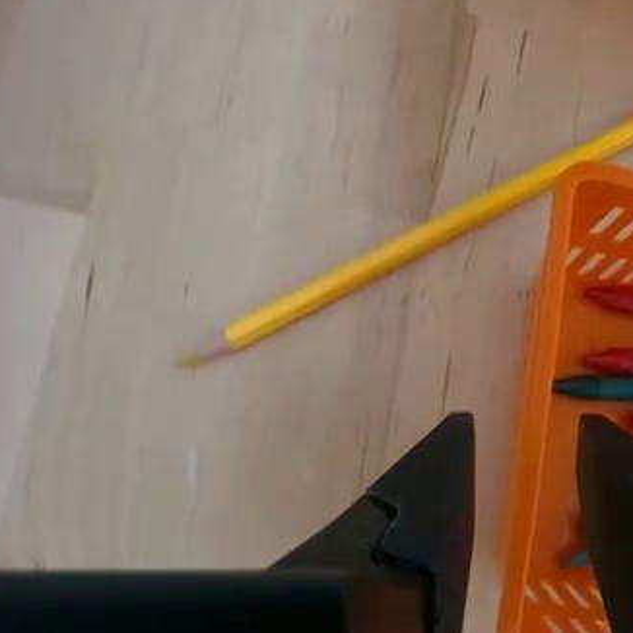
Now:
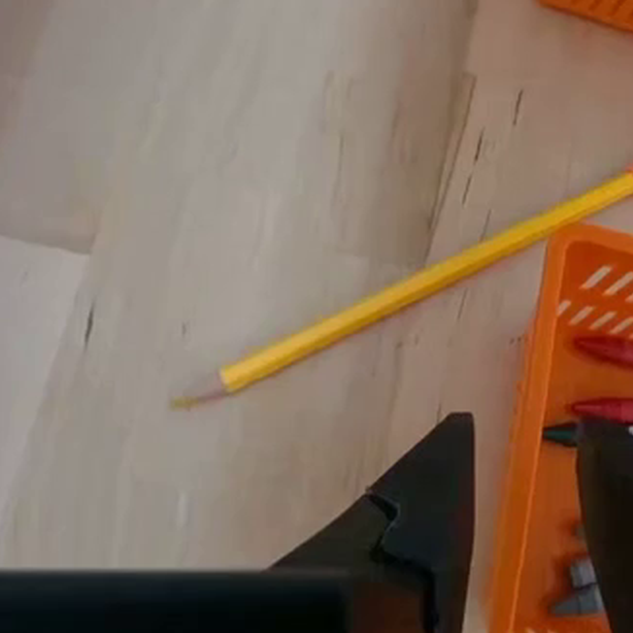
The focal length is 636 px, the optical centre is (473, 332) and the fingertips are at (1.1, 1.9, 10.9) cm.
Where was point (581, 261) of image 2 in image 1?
[590, 203]
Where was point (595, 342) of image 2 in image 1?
[606, 292]
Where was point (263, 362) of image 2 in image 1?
[267, 319]
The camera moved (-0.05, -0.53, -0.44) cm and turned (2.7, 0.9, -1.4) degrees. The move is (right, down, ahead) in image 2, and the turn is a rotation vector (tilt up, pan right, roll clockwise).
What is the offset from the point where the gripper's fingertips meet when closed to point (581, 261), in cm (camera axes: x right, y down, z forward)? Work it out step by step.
Match in image 1: (590, 203)
Lens distortion: small
Corrected for the turn = (590, 203) rotated by (-2.7, -0.9, 1.4) degrees = (581, 237)
Parallax in y = 237 - 261 = -24 px
Pixels from centre = 237 - 332 = -95 px
Depth = (focal length * move down - pixels from centre * move ahead) / parallax = (636 * (-0.53) - (-95) * (-0.44)) / (-24) = (-337.08 - 41.8) / (-24) = -378.88 / (-24) = 15.8 cm
Right of the camera = (x - centre x) * depth / focal length = (581 - 473) * 15.8 / 636 = 2.7 cm
Down from the camera = (y - centre y) * depth / focal length = (261 - 332) * 15.8 / 636 = -1.8 cm
Offset = (right, down, depth) - fingertips = (2.7, -1.8, 15.8) - (1.1, 1.9, 10.9) = (1.6, -3.7, 4.9) cm
Between the fingers? no
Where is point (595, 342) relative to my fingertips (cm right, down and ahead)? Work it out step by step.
Match in image 1: (606, 292)
Lens distortion: small
Corrected for the turn = (606, 292) rotated by (-2.7, -0.9, 1.4) degrees = (596, 325)
Parallax in y = 325 - 342 = -17 px
Pixels from centre = 325 - 332 = -7 px
Depth = (focal length * move down - pixels from centre * move ahead) / parallax = (636 * (-0.53) - (-7) * (-0.44)) / (-17) = (-337.08 - 3.08) / (-17) = -340.16 / (-17) = 20.0 cm
Right of the camera = (x - centre x) * depth / focal length = (595 - 473) * 20.0 / 636 = 3.8 cm
Down from the camera = (y - centre y) * depth / focal length = (342 - 332) * 20.0 / 636 = 0.3 cm
Offset = (right, down, depth) - fingertips = (3.8, 0.3, 20.0) - (1.1, 1.9, 10.9) = (2.7, -1.6, 9.1) cm
Between the fingers? no
